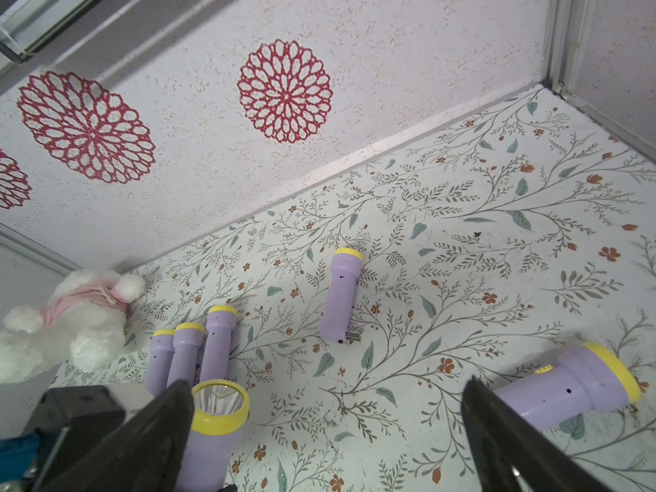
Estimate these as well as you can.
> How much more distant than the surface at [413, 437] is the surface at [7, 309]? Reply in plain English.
Estimated 350mm.
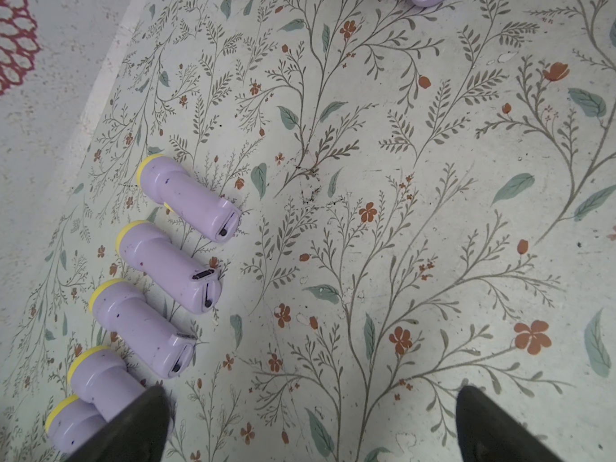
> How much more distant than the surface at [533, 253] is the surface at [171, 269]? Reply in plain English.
Estimated 108mm.
